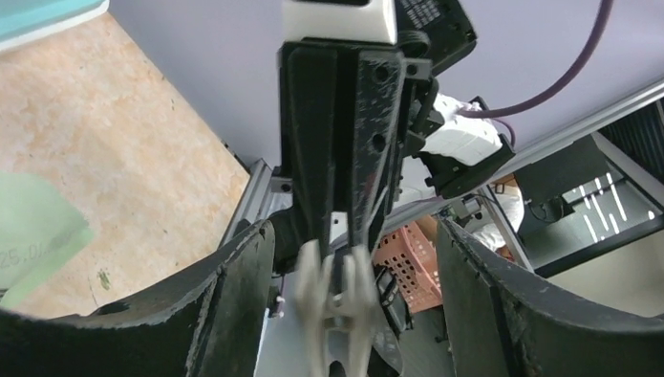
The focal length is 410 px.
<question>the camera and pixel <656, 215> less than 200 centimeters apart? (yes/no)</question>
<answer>No.</answer>
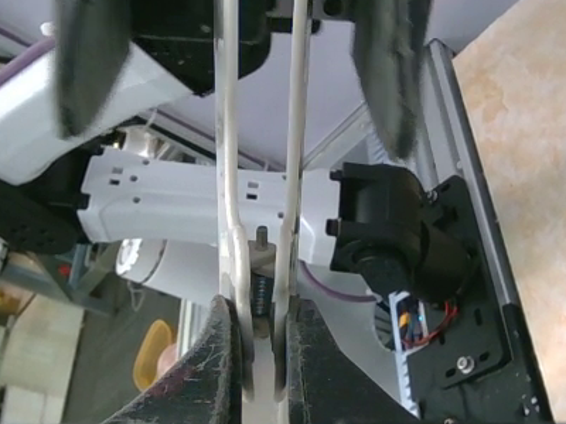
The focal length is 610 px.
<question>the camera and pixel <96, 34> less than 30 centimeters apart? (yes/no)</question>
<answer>Yes.</answer>
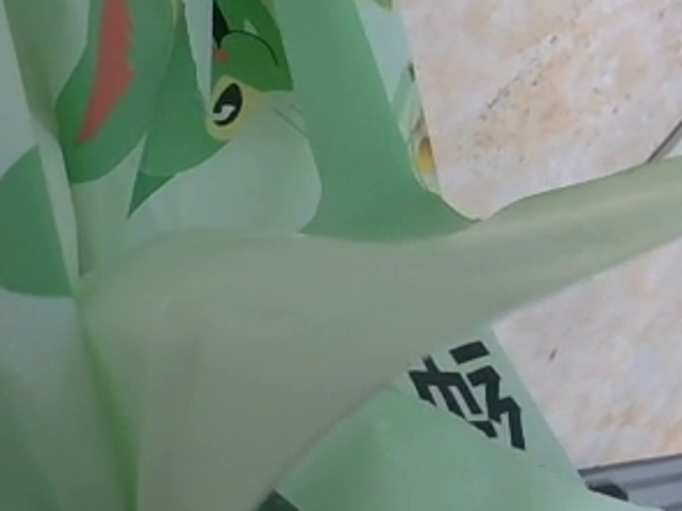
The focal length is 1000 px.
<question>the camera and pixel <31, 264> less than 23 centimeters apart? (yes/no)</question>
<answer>Yes.</answer>
